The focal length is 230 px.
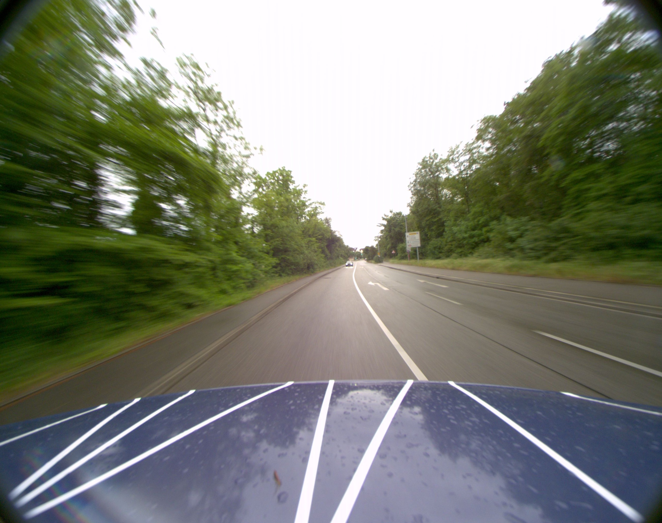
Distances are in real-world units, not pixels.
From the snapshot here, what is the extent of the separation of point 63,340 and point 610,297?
44.9 feet

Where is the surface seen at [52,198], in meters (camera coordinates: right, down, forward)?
(-7.44, -1.73, 6.19)

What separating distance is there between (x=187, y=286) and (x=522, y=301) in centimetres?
1109

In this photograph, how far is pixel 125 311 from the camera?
5.49 meters

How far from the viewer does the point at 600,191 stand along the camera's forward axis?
1141 cm

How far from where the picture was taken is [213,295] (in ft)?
29.0

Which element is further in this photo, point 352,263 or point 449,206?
point 352,263

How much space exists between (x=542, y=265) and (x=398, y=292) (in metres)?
7.94

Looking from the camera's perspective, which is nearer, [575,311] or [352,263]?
[575,311]

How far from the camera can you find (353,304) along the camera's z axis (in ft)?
29.5

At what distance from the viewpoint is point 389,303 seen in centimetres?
878

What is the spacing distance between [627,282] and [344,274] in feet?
67.0

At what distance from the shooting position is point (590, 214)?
12.5m

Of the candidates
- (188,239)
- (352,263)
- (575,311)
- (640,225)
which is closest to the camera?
(575,311)

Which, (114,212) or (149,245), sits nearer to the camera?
(149,245)

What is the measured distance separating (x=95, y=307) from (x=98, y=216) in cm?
453

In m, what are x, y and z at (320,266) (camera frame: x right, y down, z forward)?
(-1.75, 0.35, 34.07)

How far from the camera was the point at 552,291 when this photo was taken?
858 cm

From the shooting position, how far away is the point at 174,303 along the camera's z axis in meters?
6.31

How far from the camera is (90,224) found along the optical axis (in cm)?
739

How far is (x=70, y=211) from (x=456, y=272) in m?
21.5

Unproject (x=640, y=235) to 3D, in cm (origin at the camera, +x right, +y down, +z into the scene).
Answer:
(1175, -108, 885)

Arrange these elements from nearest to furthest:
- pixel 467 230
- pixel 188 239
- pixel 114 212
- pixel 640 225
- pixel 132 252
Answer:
1. pixel 132 252
2. pixel 188 239
3. pixel 114 212
4. pixel 640 225
5. pixel 467 230
